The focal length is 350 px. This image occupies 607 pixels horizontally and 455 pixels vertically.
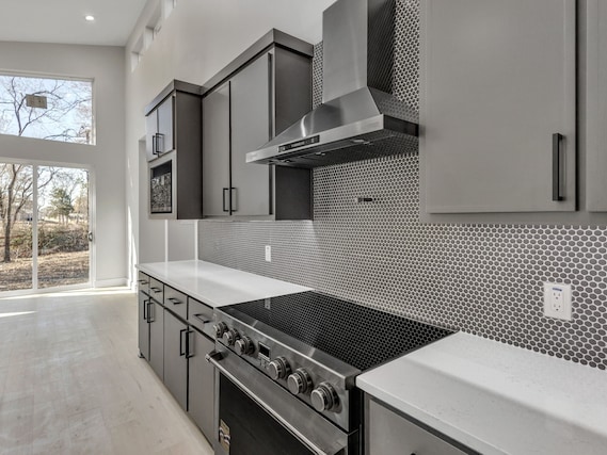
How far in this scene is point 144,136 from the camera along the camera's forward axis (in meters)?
5.55

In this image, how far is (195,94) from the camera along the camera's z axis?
111 inches

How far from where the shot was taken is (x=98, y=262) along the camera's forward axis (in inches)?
246

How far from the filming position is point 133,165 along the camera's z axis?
600 cm

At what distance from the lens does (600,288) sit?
1.13 metres

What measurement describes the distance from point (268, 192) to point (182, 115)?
4.26 feet

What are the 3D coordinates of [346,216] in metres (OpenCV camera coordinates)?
(0.24, -0.06, 1.99)

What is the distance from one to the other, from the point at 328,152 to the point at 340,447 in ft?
3.89

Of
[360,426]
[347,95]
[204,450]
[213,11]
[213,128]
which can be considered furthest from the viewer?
[213,11]

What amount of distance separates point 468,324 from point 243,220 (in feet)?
4.65

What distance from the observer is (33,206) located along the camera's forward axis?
18.6 feet

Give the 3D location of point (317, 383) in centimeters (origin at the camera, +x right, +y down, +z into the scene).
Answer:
(4, 52, 116)

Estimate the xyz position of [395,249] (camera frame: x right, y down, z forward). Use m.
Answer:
(0.45, 0.11, 1.72)

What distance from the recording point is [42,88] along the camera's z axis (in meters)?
5.74

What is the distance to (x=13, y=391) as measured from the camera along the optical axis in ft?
8.67

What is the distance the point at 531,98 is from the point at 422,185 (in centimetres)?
39

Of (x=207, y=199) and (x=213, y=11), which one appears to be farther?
(x=213, y=11)

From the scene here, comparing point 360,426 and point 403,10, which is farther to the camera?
point 403,10

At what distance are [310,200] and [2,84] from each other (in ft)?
20.5

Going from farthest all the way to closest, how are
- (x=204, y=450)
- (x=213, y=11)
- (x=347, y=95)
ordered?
1. (x=213, y=11)
2. (x=204, y=450)
3. (x=347, y=95)

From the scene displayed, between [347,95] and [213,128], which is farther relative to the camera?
[213,128]

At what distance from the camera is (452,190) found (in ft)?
3.72

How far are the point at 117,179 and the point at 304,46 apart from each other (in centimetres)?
556
